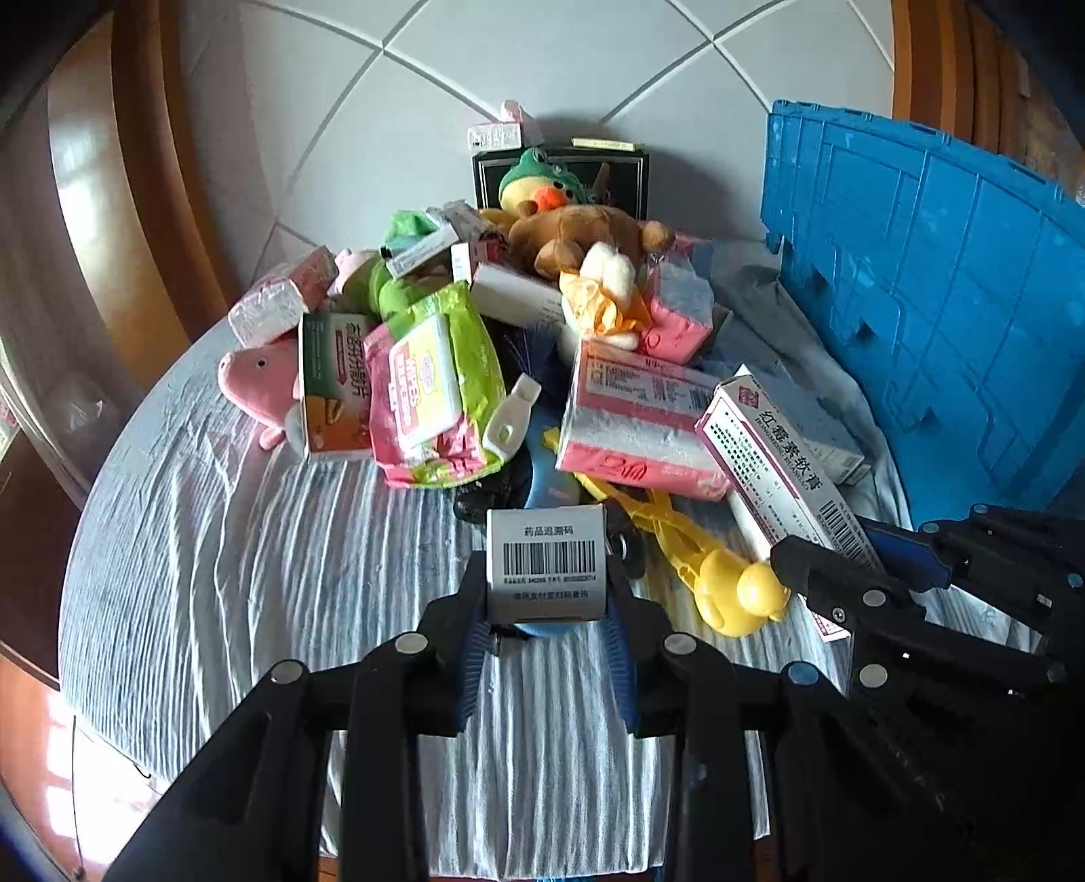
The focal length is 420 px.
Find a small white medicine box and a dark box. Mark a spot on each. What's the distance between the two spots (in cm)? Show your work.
Small white medicine box: at (546, 570), depth ≈ 9.1 cm
Dark box: at (631, 177), depth ≈ 52.6 cm
Difference in the image plane ≈ 47.2 cm
Depth difference = 52.6 − 9.1 = 43.5 cm
Straight-line distance = √(difference in the image plane² + depth difference²) = √(47.2² + 43.5²) = 64.2 cm
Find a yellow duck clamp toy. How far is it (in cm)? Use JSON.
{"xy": [733, 591], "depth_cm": 20.1}
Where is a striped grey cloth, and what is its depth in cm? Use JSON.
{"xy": [272, 564], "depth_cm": 26.1}
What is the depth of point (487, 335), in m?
0.28
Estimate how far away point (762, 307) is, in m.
0.46
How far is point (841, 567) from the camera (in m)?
0.10
